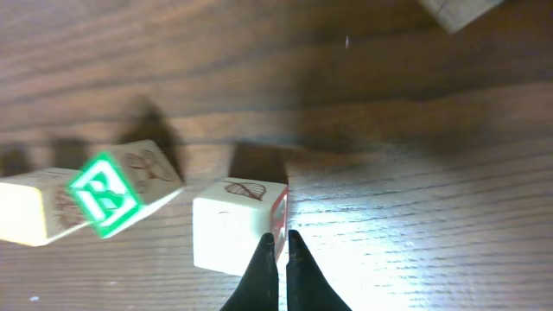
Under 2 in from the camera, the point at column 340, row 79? no
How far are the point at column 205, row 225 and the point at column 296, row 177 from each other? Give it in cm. 4.4 cm
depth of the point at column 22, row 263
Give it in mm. 185 mm
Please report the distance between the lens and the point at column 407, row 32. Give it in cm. 10.4 cm
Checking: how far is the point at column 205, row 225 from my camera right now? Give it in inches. 4.3 in
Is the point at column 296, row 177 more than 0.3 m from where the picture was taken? no
